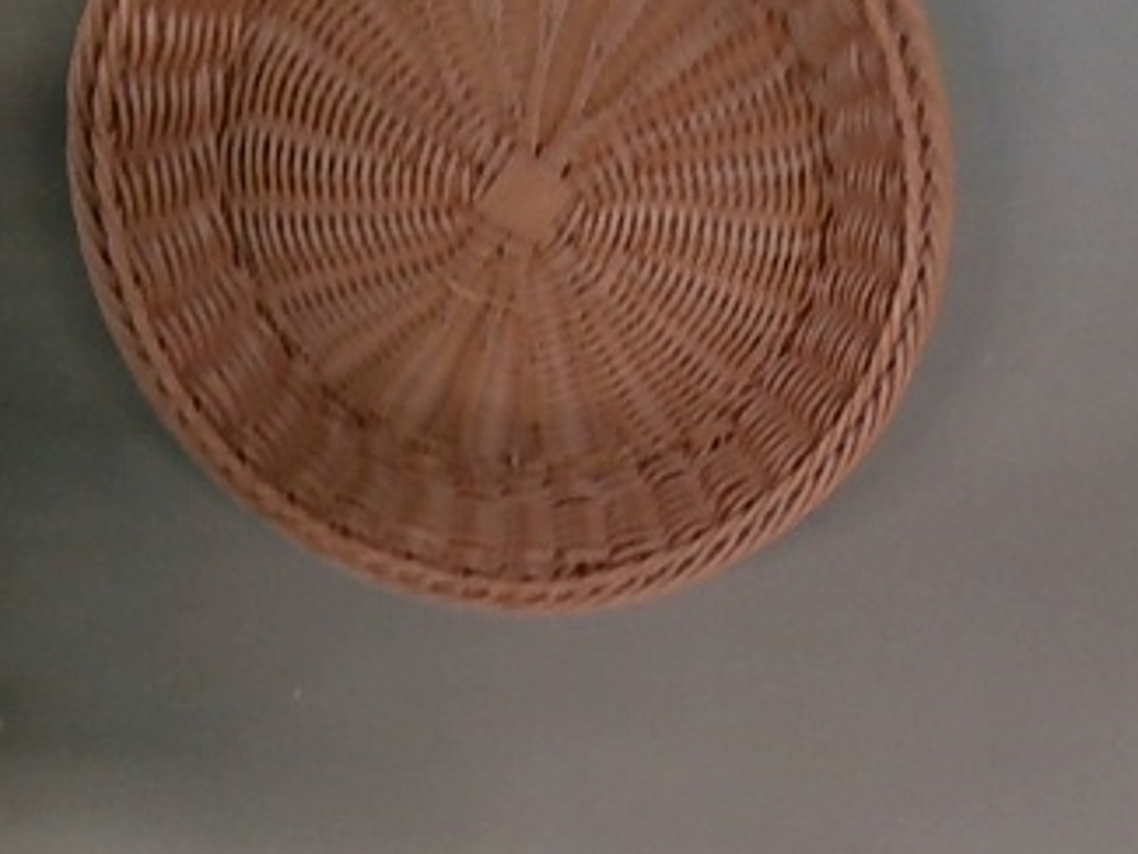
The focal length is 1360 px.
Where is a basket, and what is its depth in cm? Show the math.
Position in the image: (509, 113)
Endpoints: (75, 183), (950, 183)
Apparent size = 950 - 75 = 875 px
Actual size: about 29.0 cm
Depth = focal length * actual size / apparent size = 1360 * 29.0 / 875 = 45.1 cm
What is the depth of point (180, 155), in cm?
47.4
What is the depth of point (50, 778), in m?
0.62
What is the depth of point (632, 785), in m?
0.63
